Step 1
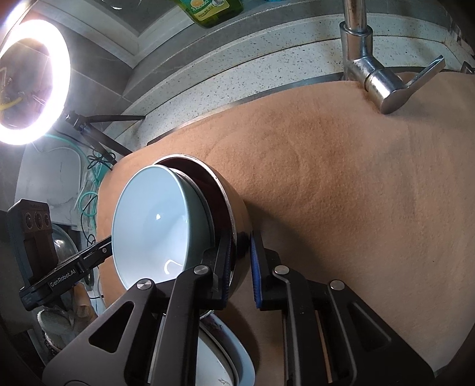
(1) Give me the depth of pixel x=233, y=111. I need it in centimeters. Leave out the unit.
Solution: 22.2
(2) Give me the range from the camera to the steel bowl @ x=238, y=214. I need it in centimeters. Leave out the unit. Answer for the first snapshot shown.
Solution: 11.5
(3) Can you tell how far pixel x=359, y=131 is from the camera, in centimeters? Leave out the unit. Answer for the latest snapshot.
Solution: 14.4
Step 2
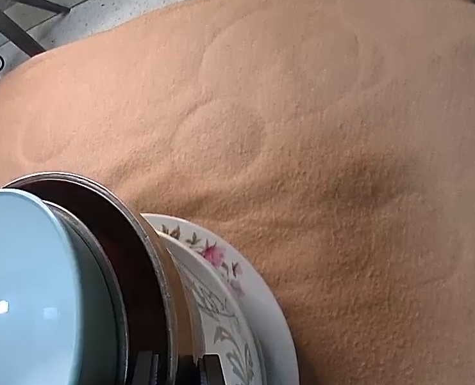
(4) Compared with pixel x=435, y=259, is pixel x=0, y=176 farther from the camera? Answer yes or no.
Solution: Yes.
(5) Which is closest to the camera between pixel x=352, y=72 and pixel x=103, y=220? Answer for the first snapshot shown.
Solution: pixel x=352, y=72
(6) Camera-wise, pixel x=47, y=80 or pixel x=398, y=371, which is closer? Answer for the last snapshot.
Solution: pixel x=398, y=371
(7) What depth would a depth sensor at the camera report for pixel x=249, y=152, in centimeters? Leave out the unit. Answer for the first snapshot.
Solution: 19.8
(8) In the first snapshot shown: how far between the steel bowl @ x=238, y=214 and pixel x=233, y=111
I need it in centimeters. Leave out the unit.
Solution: 15.6
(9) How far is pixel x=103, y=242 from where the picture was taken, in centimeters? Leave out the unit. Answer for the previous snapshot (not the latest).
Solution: 14.6
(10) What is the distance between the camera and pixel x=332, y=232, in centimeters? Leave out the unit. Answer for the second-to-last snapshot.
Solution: 14.3
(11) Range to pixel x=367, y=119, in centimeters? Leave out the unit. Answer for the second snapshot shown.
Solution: 23.7
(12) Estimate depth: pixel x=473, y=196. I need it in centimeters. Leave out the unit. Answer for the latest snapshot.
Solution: 20.1
